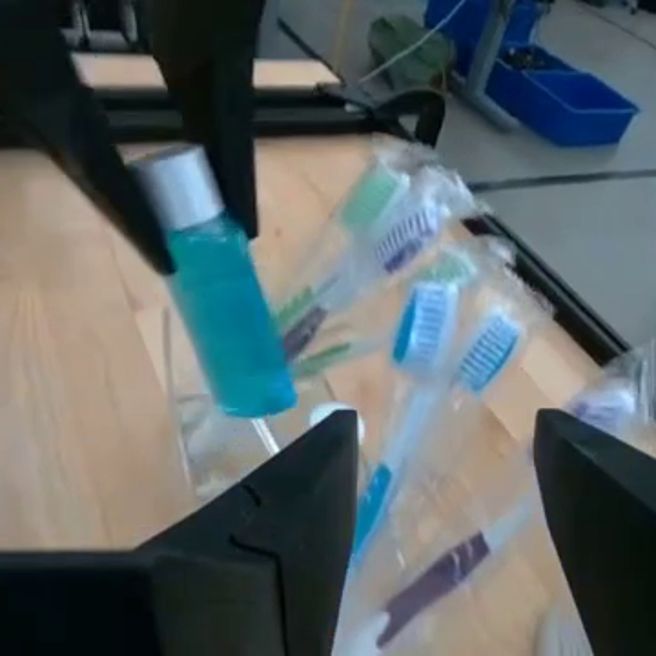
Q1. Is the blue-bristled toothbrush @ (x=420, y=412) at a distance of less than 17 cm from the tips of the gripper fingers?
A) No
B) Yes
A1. B)

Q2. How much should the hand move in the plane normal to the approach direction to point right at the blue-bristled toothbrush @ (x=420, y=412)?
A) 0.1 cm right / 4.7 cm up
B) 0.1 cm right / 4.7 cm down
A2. B)

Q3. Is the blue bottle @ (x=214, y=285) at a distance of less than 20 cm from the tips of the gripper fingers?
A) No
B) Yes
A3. B)

